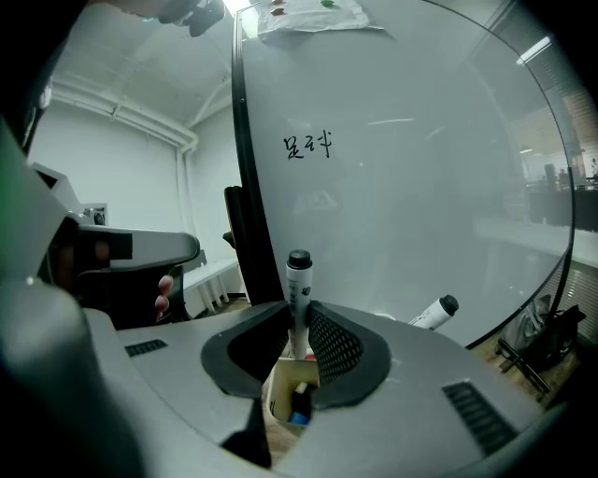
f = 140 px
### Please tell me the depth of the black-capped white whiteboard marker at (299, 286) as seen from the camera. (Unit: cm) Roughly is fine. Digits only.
9

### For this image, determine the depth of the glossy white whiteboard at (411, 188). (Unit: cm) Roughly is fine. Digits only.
11

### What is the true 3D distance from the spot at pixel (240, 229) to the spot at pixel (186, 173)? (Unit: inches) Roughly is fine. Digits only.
113

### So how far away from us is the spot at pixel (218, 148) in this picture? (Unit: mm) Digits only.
1970

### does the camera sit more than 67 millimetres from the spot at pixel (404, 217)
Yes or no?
yes

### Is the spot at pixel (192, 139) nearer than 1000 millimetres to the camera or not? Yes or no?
no

